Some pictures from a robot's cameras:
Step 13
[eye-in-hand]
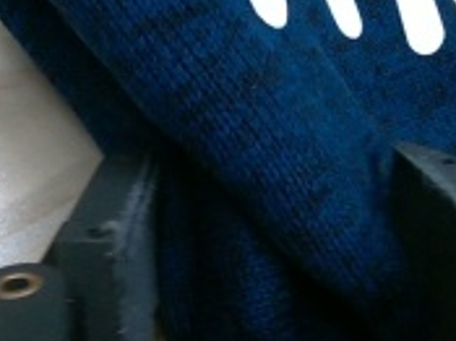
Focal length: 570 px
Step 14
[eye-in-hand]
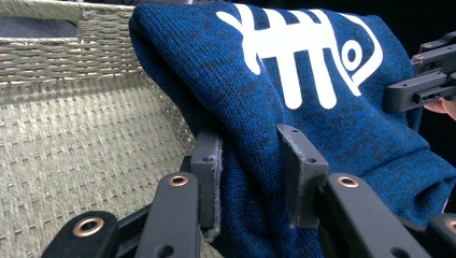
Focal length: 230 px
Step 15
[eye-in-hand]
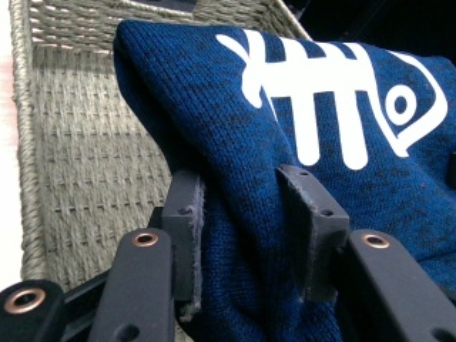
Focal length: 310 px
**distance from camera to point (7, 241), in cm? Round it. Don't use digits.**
twenty-one centimetres

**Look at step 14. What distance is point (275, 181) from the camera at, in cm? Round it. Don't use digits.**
nine centimetres

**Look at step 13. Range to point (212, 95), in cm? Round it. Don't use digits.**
seven centimetres

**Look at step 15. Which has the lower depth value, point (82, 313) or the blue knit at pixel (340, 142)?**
point (82, 313)

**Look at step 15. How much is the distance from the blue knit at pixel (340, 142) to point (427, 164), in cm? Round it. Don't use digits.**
seven centimetres

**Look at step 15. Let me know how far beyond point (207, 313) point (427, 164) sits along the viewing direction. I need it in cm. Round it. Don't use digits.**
nine centimetres

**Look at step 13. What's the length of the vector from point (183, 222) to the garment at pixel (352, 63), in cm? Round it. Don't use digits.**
four centimetres

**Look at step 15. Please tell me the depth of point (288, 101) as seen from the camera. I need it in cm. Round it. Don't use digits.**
thirteen centimetres

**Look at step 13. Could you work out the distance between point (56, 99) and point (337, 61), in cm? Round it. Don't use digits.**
six centimetres

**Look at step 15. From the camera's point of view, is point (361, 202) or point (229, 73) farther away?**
point (361, 202)

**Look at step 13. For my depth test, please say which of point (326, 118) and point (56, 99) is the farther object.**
point (56, 99)

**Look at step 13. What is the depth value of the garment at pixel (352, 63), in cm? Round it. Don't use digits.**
ten centimetres

